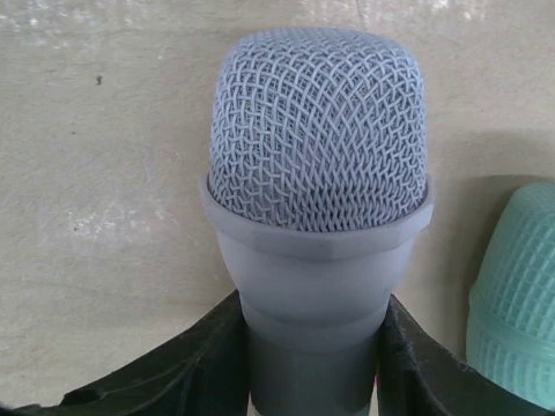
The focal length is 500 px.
- Measure how far the teal microphone at (553, 286) and the white microphone at (317, 134) are from each other.
- 3.1 inches
- Of the two, the teal microphone at (553, 286) and the white microphone at (317, 134), which is closest to the camera?
- the white microphone
- how far is the spot at pixel (353, 19) from the spot at pixel (439, 236) in real life
- 2.8 inches
